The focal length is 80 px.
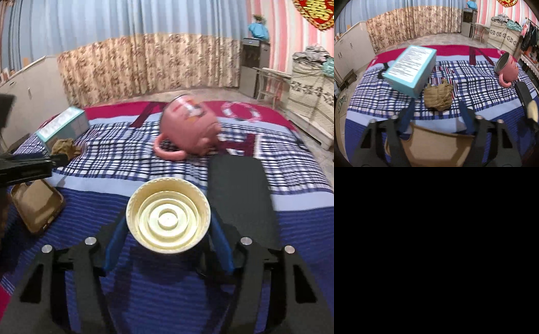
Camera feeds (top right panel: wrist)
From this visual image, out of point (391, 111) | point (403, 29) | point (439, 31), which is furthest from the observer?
point (439, 31)

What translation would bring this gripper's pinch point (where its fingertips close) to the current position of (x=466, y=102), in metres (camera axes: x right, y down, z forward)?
(0.059, 0.005, 0.014)

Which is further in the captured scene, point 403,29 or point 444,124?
point 403,29

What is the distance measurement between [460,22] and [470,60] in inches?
110.84

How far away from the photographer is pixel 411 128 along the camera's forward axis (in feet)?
0.366

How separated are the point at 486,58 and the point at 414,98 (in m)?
0.256

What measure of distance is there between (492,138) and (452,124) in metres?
0.075

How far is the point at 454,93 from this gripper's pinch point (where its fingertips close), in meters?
0.046

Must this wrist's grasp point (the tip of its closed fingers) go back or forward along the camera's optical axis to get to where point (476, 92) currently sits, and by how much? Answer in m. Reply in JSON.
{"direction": "forward", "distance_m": 0.029}

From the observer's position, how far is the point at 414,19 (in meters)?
1.525

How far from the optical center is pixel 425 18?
162.3cm

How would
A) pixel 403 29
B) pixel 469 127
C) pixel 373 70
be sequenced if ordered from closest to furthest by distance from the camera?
pixel 469 127
pixel 373 70
pixel 403 29

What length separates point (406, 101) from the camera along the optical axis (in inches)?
5.50

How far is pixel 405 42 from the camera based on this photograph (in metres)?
1.797

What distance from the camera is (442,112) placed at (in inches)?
4.97

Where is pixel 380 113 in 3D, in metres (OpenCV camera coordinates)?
(-0.110, 0.063, 0.118)

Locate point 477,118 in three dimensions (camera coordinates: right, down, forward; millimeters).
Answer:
(43, 38, 68)

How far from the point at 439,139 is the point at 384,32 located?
217.9cm

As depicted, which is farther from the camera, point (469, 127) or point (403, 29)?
point (403, 29)

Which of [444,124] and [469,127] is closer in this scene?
[469,127]

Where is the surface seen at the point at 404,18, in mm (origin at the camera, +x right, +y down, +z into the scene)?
(-786, -1556, 1348)

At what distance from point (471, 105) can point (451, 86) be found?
0.059 meters

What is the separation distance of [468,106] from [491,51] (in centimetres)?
27.9

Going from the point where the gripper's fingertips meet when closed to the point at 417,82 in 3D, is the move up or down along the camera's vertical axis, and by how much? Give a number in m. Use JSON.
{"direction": "up", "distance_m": 0.033}

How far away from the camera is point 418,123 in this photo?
11.6 cm

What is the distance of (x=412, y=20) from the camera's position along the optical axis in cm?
150.3

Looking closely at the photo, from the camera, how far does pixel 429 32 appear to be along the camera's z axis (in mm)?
2037
